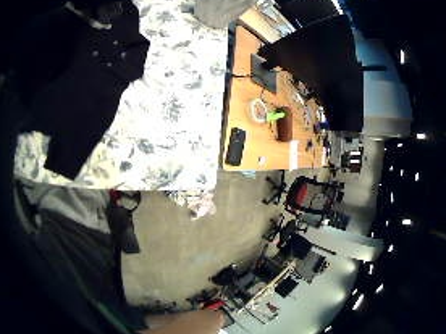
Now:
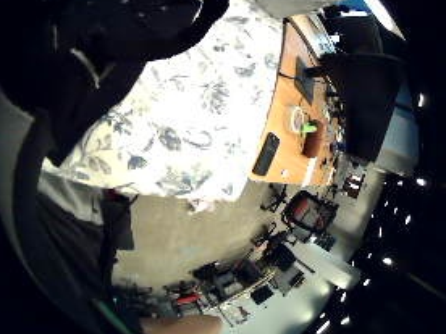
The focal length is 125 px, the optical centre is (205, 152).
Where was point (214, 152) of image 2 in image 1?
[180, 150]
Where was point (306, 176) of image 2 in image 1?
[290, 160]
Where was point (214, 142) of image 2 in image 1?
[179, 143]
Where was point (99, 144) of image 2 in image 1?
[99, 158]
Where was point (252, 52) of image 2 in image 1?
[198, 67]
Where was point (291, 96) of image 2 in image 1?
[250, 91]
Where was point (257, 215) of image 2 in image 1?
[261, 210]
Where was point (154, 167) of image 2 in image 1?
[138, 168]
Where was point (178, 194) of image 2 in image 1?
[160, 187]
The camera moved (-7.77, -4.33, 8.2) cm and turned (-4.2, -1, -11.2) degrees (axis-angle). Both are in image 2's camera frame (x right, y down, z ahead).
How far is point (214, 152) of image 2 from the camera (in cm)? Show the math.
Match in image 1: (180, 150)
Lens distortion: small
With the camera's turn undone = (180, 150) rotated by (4.2, 1, 11.2) degrees = (184, 136)
Shift in x = 184 - 214 = -30 px
Pixels from centre = 184 - 205 = -21 px
Depth = (focal length * move right - pixels from centre * move ahead) / shift = (125 * (-7.77) - (-21) * 8.2) / (-30) = (-971.25 - (-172.2)) / (-30) = -799.05 / (-30) = 26.6 cm
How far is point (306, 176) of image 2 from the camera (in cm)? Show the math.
Match in image 1: (290, 160)
Lens distortion: too large to triangulate
Depth by eye ~ 63.7 cm
